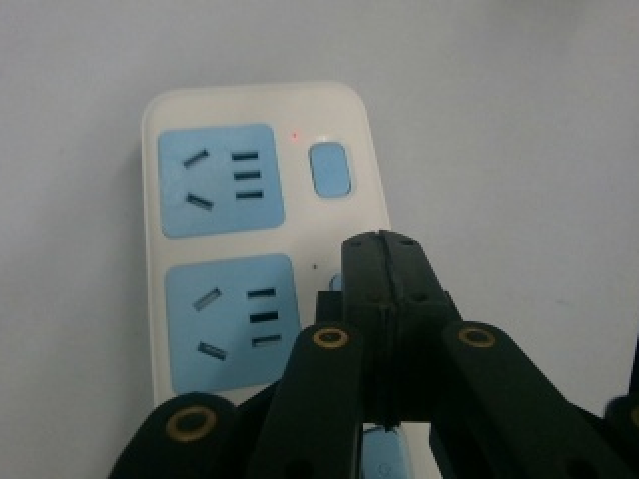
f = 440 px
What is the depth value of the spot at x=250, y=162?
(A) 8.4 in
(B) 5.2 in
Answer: B
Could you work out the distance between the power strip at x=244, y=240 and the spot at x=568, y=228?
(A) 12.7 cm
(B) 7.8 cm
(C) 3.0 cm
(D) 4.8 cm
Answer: A
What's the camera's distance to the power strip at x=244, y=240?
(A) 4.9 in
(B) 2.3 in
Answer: A
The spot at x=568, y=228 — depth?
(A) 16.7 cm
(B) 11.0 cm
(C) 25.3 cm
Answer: A
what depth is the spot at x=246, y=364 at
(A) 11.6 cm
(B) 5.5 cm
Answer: A
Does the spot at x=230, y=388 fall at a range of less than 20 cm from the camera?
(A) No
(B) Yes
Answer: B
